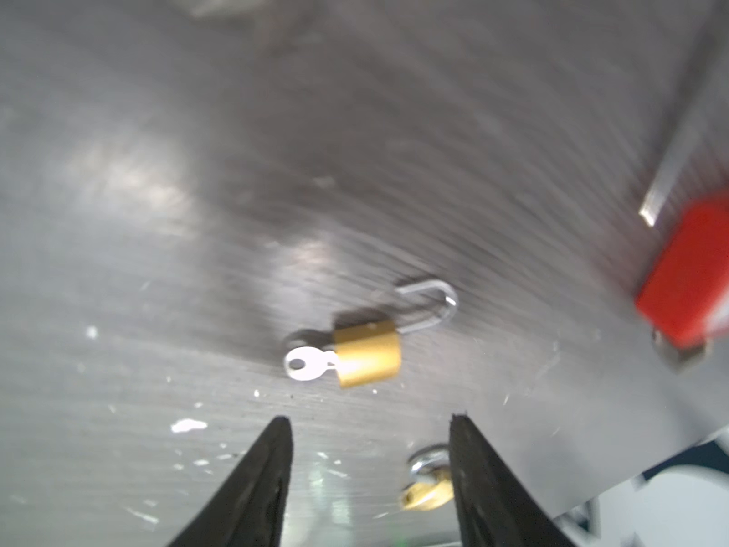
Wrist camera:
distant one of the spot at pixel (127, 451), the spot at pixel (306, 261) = The spot at pixel (127, 451)
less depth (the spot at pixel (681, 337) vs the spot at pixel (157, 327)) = The spot at pixel (157, 327)
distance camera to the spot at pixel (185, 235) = 0.068 m
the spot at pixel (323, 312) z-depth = 0.092 m
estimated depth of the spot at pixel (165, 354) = 0.088 m
